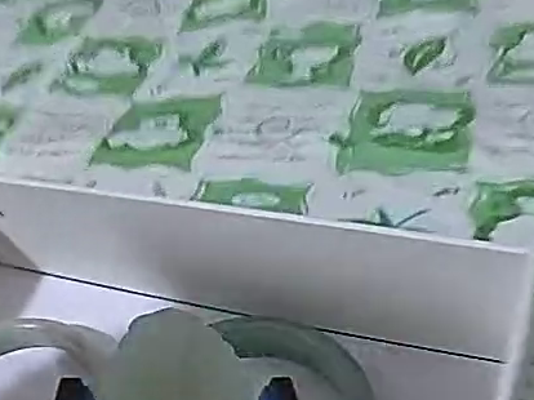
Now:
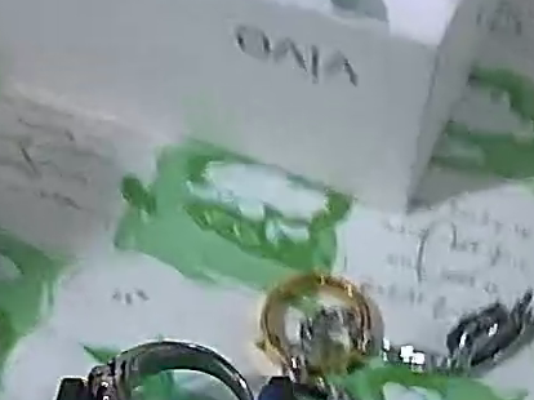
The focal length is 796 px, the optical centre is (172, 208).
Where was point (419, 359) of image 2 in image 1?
out of view
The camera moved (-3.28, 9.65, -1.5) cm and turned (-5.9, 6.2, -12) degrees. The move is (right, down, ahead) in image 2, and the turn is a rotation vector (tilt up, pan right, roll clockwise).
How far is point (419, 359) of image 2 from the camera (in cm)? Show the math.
Same point in image 1: out of view, so can't triangulate
Depth: about 14.3 cm
